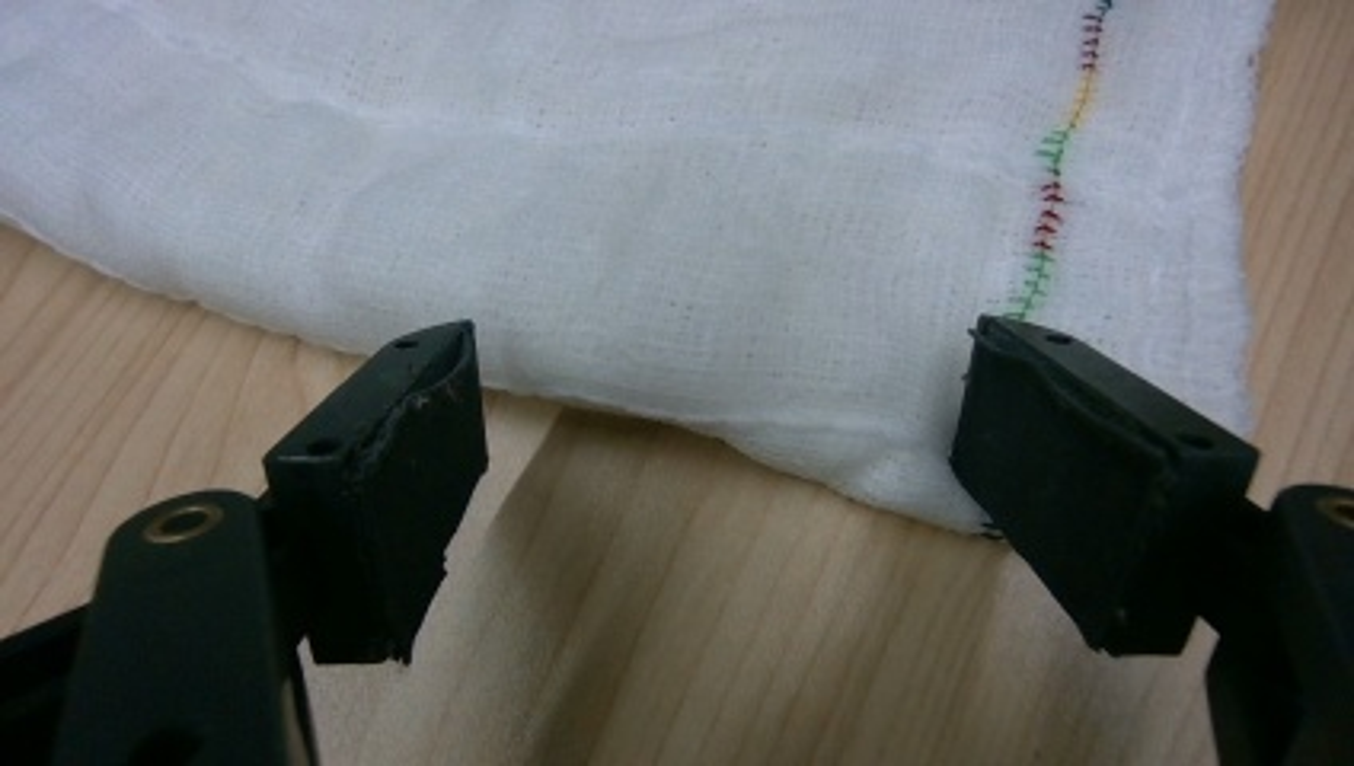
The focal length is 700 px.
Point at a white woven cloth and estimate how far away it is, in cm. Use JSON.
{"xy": [720, 196], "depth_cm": 10.2}
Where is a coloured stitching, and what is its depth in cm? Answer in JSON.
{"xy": [1042, 256], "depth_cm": 9.9}
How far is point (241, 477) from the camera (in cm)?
11.4
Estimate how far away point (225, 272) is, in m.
0.11
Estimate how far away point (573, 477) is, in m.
0.11
